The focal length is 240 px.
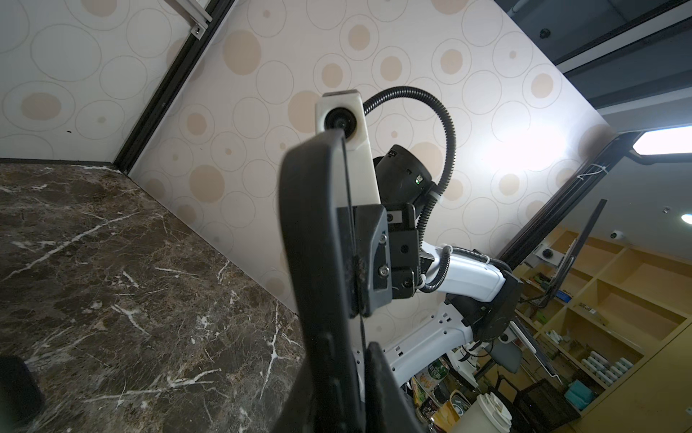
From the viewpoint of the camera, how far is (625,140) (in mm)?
613

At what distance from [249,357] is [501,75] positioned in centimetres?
87.5

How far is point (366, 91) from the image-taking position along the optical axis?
659mm

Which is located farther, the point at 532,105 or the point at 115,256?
the point at 532,105

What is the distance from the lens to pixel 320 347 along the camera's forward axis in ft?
0.176

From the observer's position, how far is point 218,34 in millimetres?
644

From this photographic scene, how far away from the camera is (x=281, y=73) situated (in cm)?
65.6

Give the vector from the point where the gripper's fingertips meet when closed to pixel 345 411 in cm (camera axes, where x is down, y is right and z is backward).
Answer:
(-0.7, 0.2, 3.6)

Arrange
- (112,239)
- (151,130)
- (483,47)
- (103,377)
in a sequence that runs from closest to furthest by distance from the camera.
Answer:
(103,377)
(112,239)
(483,47)
(151,130)

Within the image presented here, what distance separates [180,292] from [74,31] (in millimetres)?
480

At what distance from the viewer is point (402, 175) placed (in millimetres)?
249

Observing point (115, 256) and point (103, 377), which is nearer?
point (103, 377)

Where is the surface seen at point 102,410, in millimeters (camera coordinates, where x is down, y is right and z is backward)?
(213, -284, -285)

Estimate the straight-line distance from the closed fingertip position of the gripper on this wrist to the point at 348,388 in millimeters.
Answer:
40

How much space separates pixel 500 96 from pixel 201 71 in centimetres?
81.1

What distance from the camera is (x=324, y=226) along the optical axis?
0.155 feet

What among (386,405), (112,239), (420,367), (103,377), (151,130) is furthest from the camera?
(151,130)

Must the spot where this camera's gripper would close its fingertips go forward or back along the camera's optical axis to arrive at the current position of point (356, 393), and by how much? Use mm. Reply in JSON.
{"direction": "back", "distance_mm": 35}

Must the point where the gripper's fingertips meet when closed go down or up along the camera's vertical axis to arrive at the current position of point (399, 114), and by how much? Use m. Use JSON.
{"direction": "up", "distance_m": 0.313}

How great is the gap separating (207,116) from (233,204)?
23.9cm

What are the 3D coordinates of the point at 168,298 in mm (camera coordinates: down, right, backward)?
(142, -326, -453)

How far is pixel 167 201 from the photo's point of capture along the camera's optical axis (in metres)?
0.721

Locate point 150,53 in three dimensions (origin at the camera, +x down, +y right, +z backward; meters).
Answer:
(-0.360, -0.452, -0.569)

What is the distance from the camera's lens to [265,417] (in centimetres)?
41.2

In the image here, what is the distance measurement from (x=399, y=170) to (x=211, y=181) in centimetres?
63.8

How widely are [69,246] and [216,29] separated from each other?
0.569 metres

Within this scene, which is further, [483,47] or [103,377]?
[483,47]
